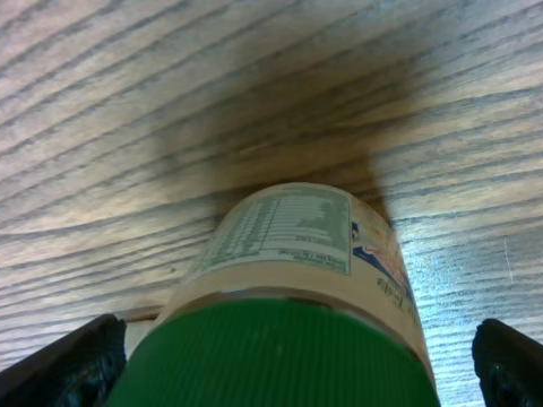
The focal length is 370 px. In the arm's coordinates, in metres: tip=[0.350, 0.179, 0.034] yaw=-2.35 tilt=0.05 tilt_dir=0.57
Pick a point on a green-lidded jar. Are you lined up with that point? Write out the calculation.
Green-lidded jar: at (287, 328)
Where the gripper would land: (315, 252)
Error right in the image ≈ -0.002 m
Error up in the image ≈ 0.029 m (measured parallel to the ground, though from here the point appears below the landing spot)
Image right, in the arm's axes = (cos(yaw), sin(yaw)) = (cos(-2.35), sin(-2.35)) = (-0.703, -0.711)
Image up, in the arm's axes = (-sin(yaw), cos(yaw)) = (0.711, -0.703)
Move = error right × image right + error up × image up = -0.002 × (-0.703, -0.711) + 0.029 × (0.711, -0.703) = (0.022, -0.019) m
New position = tip + move = (0.350, 0.179) + (0.022, -0.019) = (0.372, 0.160) m
Distance to move = √(0.022² + (-0.019)²) = 0.029 m
Lined up (within 0.02 m)? 0.029 ≥ 0.02, so no
